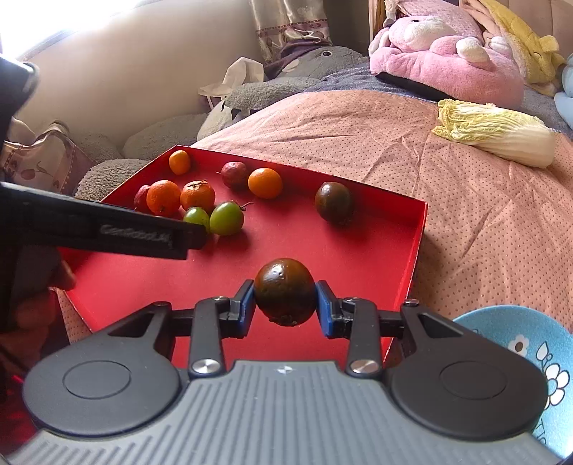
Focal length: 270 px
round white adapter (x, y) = Not visible.
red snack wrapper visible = 0.
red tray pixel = x=357, y=247
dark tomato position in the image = x=333, y=203
